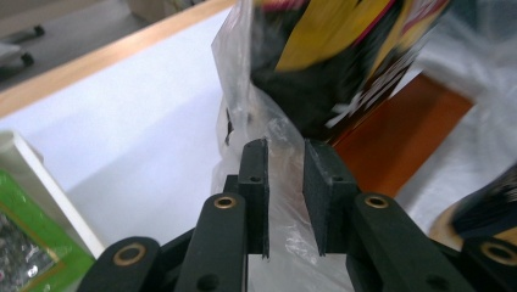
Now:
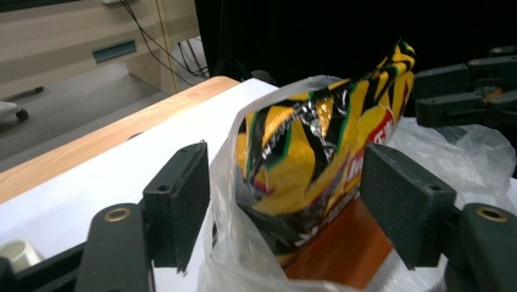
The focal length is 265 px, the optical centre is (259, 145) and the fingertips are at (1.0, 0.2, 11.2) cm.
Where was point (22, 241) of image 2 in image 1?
[10, 132]
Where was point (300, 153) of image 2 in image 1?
out of view
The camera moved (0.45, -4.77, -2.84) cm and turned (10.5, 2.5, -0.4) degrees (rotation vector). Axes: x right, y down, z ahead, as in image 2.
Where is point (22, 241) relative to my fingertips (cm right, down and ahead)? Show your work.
Match in image 1: (10, 132)
Lens distortion: small
Corrected for the turn = (10, 132) rotated by (-10.5, -2.5, 0.4) degrees = (-15, 179)
Disparity in y = 179 - 241 = -62 px
Pixels from centre = 179 - 145 = 34 px
Depth = (focal length * move down - pixels from centre * move ahead) / disparity = (265 * (-4.77) - 34 * (-2.84)) / (-62) = (-1264.05 - (-96.56)) / (-62) = -1167.49 / (-62) = 18.8 cm
Right of the camera: about -17.0 cm
Down from the camera: about 6.8 cm
From the fingertips = (right, down, depth) - fingertips = (-17.0, 6.8, 18.8) - (1.0, 0.2, 11.2) = (-18.0, 6.6, 7.6) cm
Is that point where the fingertips would close? no
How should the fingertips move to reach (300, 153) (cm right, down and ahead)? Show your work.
Match in image 1: out of view, so can't triangulate
Depth: about 12.0 cm
Right of the camera = (x - centre x) * depth / focal length = (300 - 259) * 12.0 / 265 = 1.9 cm
Down from the camera = (y - centre y) * depth / focal length = (153 - 145) * 12.0 / 265 = 0.4 cm
From the fingertips = (right, down, depth) - fingertips = (1.9, 0.4, 12.0) - (1.0, 0.2, 11.2) = (0.9, 0.2, 0.8) cm
Is that point where the fingertips would close? maybe
